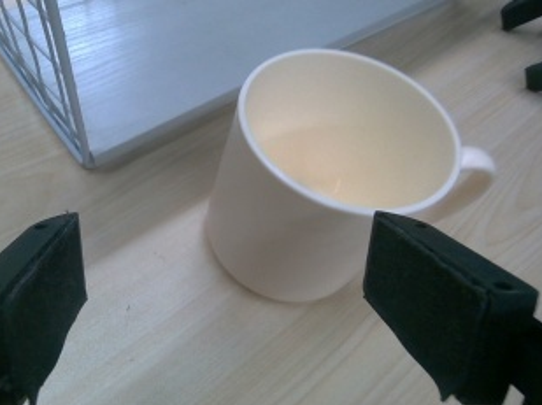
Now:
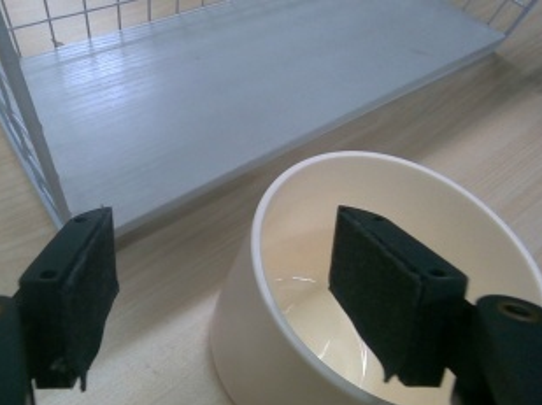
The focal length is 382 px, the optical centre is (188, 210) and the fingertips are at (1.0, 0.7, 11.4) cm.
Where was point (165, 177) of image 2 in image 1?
[160, 102]
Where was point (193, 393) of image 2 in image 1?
[194, 271]
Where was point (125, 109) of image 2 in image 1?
[121, 47]
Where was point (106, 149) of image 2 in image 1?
[106, 81]
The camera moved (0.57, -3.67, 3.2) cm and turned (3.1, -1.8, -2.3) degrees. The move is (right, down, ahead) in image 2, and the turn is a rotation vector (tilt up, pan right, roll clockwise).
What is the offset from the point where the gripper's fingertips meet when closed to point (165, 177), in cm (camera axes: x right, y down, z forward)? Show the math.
Match in image 1: (160, 102)
Lens distortion: small
With the camera's turn undone = (160, 102) rotated by (-3.1, 1.8, 2.3) degrees = (176, 123)
Shift in y = 123 - 177 = -54 px
Pixels from centre = 123 - 210 = -87 px
Depth = (focal length * move down - pixels from centre * move ahead) / shift = (382 * (-3.67) - (-87) * 3.2) / (-54) = (-1401.94 - (-278.4)) / (-54) = -1123.54 / (-54) = 20.8 cm
Right of the camera = (x - centre x) * depth / focal length = (165 - 188) * 20.8 / 382 = -1.3 cm
Down from the camera = (y - centre y) * depth / focal length = (177 - 210) * 20.8 / 382 = -1.8 cm
From the fingertips = (right, down, depth) - fingertips = (-1.3, -1.8, 20.8) - (1.0, 0.7, 11.4) = (-2.3, -2.5, 9.4) cm
Between the fingers? no
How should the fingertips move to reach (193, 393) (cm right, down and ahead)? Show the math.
Match in image 1: (194, 271)
Lens distortion: small
With the camera's turn undone = (194, 271) rotated by (-3.1, 1.8, 2.3) degrees = (203, 293)
Shift in y = 293 - 393 = -100 px
Pixels from centre = 293 - 210 = 83 px
Depth = (focal length * move down - pixels from centre * move ahead) / shift = (382 * (-3.67) - 83 * 3.2) / (-100) = (-1401.94 - 265.6) / (-100) = -1667.54 / (-100) = 16.7 cm
Right of the camera = (x - centre x) * depth / focal length = (193 - 188) * 16.7 / 382 = 0.2 cm
Down from the camera = (y - centre y) * depth / focal length = (393 - 210) * 16.7 / 382 = 8.0 cm
From the fingertips = (right, down, depth) - fingertips = (0.2, 8.0, 16.7) - (1.0, 0.7, 11.4) = (-0.8, 7.3, 5.3) cm
Between the fingers? no
